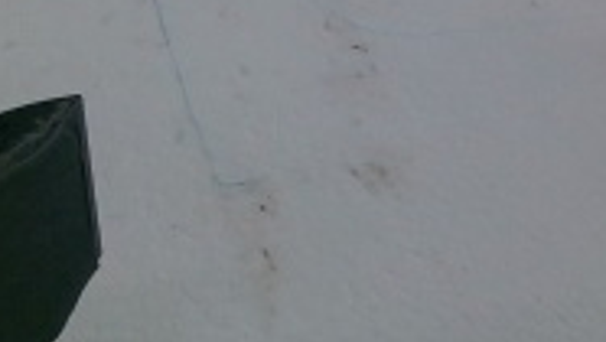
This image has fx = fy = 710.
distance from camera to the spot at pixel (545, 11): 268 mm
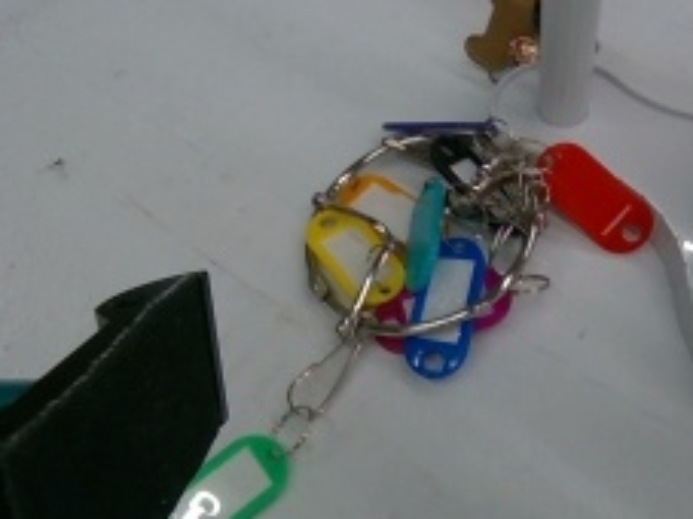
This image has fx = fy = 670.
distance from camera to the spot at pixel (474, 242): 216 mm
